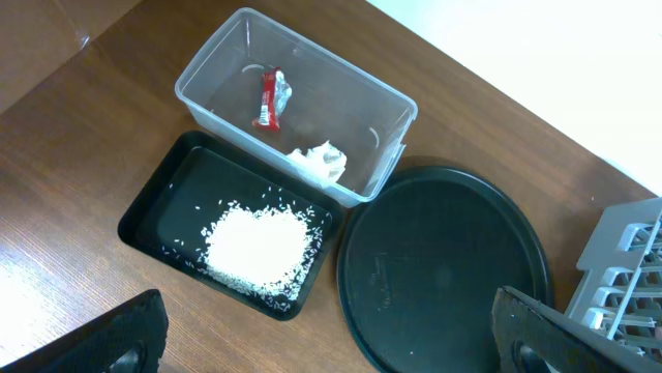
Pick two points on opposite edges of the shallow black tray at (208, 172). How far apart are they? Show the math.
Physical size ≈ 27.6 cm
Edges: (150, 179), (320, 268)
Size in pixels = √((320 - 150)² + (268 - 179)²) = 192 px
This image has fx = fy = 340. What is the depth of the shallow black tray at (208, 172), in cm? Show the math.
Distance = focal length · physical size / size in pixels = 340 · 27.6 / 192 = 48.9 cm
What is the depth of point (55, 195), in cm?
47.2
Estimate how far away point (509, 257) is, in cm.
58.2
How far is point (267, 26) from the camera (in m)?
0.517
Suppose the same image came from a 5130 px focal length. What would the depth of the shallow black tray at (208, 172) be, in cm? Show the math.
Distance = focal length · physical size / size in pixels = 5130 · 27.6 / 192 = 737.4 cm
